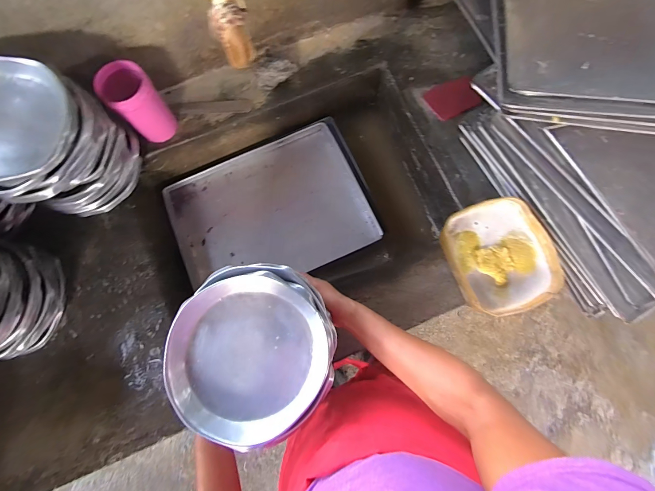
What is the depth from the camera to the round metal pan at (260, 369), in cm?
39.8
